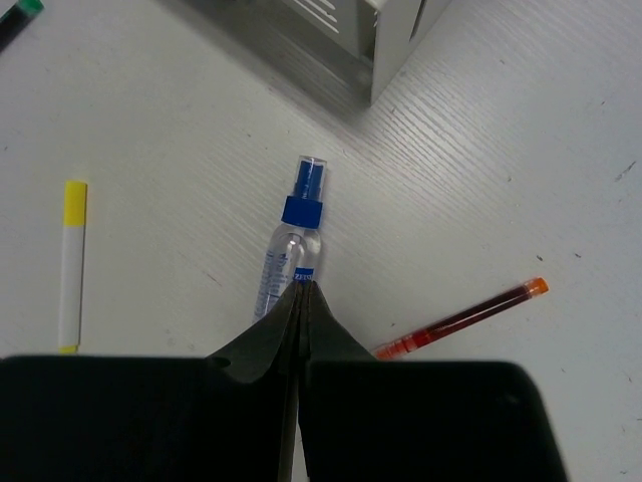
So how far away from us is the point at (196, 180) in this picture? 0.258 m.
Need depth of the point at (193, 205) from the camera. 0.260 m.
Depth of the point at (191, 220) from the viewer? 0.261 m.
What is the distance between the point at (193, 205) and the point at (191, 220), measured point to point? 0.010 m.
